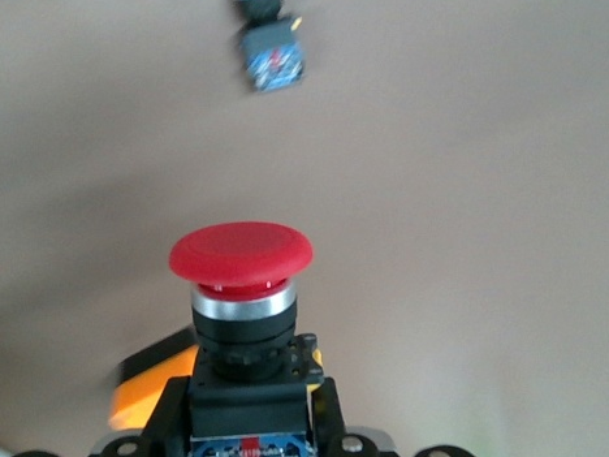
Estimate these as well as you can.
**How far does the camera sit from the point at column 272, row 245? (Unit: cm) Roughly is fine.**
Estimated at 14 centimeters.

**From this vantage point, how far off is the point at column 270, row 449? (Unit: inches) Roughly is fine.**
Depth: 6 inches.

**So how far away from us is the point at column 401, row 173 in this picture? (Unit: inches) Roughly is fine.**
The depth is 16 inches.

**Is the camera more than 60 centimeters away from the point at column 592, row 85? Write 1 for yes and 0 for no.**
0

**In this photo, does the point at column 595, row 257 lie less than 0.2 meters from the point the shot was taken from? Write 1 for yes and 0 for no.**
0

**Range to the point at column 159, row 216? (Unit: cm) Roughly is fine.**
38 centimeters from the camera.

